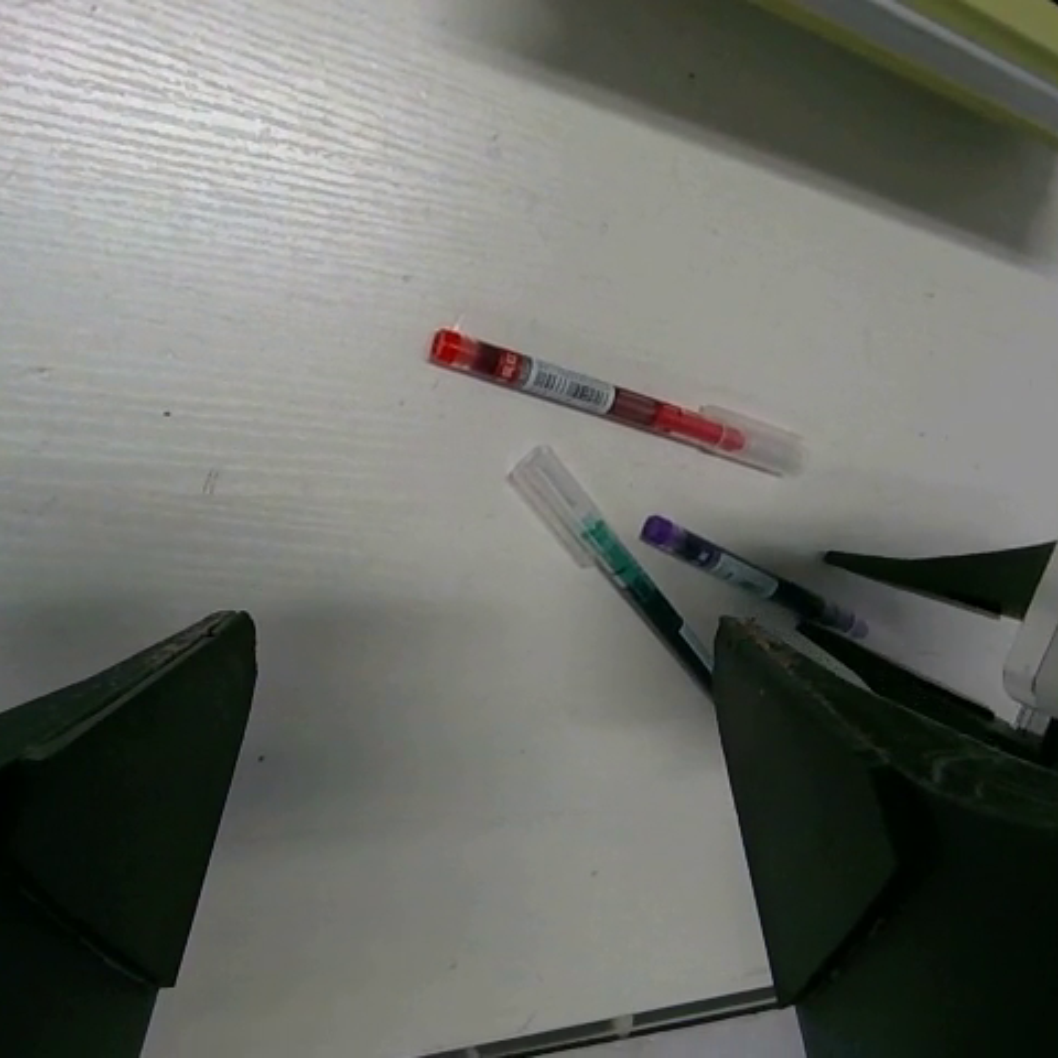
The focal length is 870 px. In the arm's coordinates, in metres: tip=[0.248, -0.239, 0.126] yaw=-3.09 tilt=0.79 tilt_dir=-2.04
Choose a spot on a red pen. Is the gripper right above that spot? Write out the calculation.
Red pen: pixel (719, 430)
Going straight down, the gripper lands at: (316, 518)
Offset right in the image ≈ 0.132 m
Offset up in the image ≈ 0.020 m
Image right, in the arm's axes = (cos(yaw), sin(yaw)) = (cos(-3.09), sin(-3.09)) = (-0.999, -0.052)
Image up, in the arm's axes = (-sin(yaw), cos(yaw)) = (0.052, -0.999)
Move = offset right × image right + offset up × image up = 0.132 × (-0.999, -0.052) + 0.020 × (0.052, -0.999) = (-0.131, -0.027) m
Target = tip + move = (0.248, -0.239) + (-0.131, -0.027) = (0.117, -0.266) m
Distance to move = √((-0.131)² + (-0.027)²) = 0.134 m
Lined up (within 0.02 m)? 0.134 ≥ 0.02, so no
